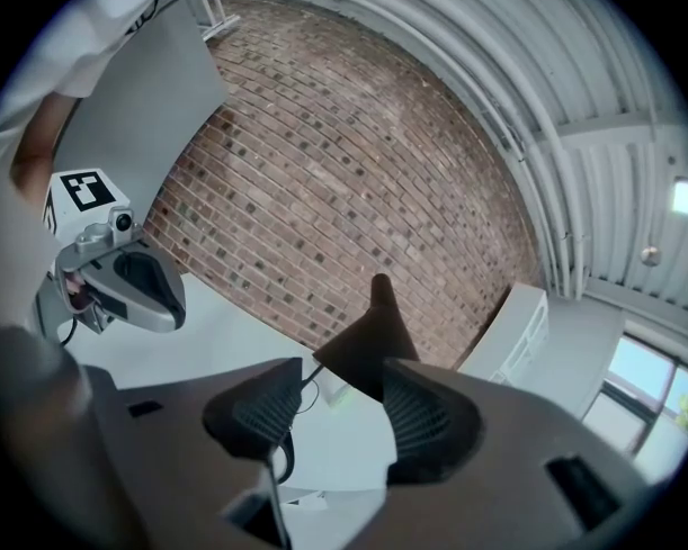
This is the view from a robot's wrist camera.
hey which is further back, the surface at (349, 242) or the surface at (401, 385)
the surface at (349, 242)
Guess how far the surface at (474, 330) is from the lens. [inches]
roughly 43.9 in
What depth would a depth sensor at the camera report for the surface at (210, 230)? [inches]
roughly 23.6 in
Checking: how far is the surface at (200, 195) from my camera right now? [inches]
roughly 21.8 in
How far apart, point to point, are the surface at (200, 195) and the surface at (474, 330)? [inches]
roughly 75.1 in
